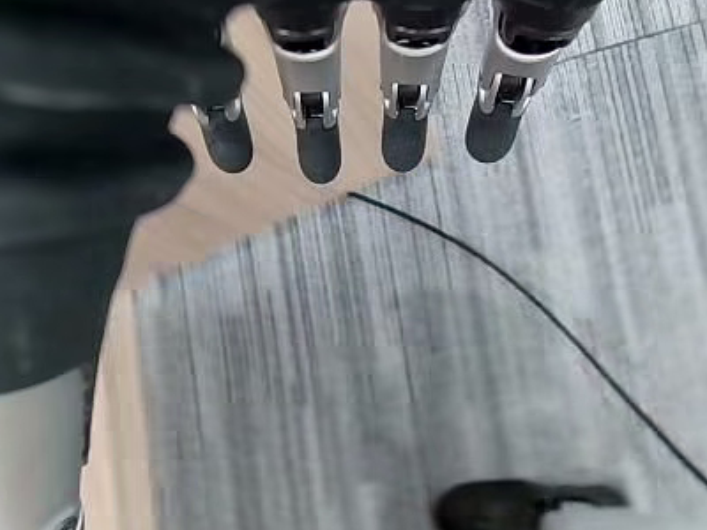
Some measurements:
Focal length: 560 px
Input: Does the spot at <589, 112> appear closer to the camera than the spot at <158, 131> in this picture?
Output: No.
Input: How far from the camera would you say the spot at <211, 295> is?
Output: Approximately 0.640 m.
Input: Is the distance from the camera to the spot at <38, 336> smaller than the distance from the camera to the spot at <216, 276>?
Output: Yes.
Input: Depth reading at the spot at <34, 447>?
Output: Approximately 0.068 m.
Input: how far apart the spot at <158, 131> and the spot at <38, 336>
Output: Approximately 0.028 m.
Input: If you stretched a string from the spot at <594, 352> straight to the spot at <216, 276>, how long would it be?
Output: Approximately 0.412 m.
